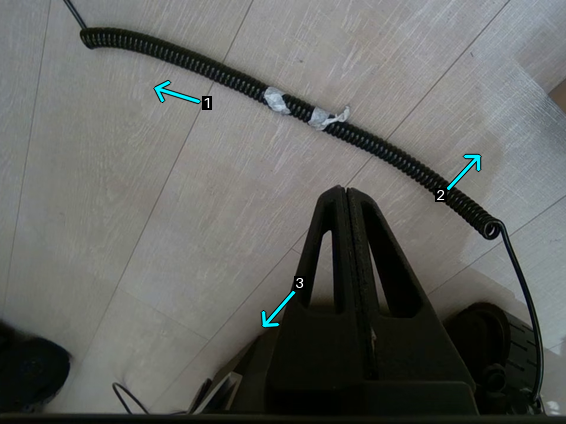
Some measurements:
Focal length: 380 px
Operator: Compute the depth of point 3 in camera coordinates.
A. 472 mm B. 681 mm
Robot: B
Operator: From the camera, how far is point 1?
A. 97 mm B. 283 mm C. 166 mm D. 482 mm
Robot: D
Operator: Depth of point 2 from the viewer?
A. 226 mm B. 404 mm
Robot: B
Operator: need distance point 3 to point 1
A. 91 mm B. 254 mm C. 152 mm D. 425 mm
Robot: D
